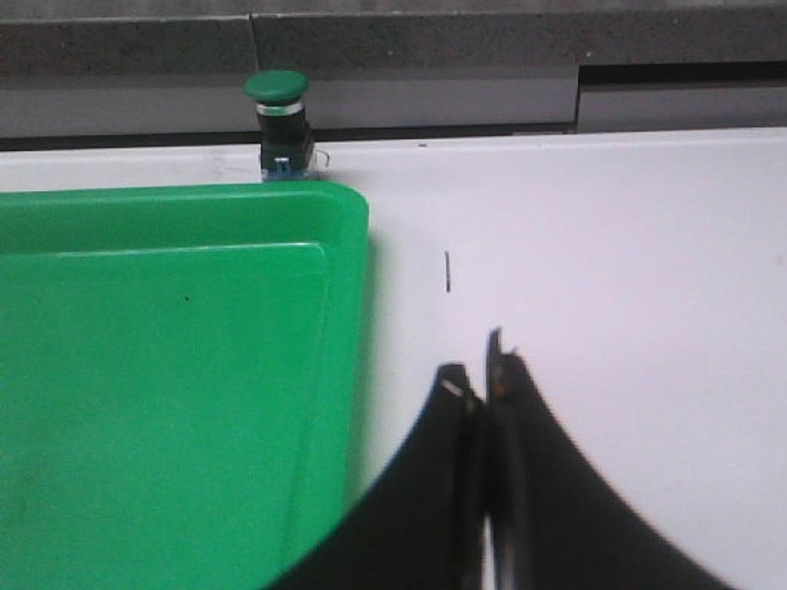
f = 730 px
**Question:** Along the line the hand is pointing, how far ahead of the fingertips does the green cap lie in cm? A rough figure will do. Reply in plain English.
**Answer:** About 34 cm along the axis.

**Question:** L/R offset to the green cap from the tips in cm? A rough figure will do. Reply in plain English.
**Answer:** Looks like 13 cm to the left.

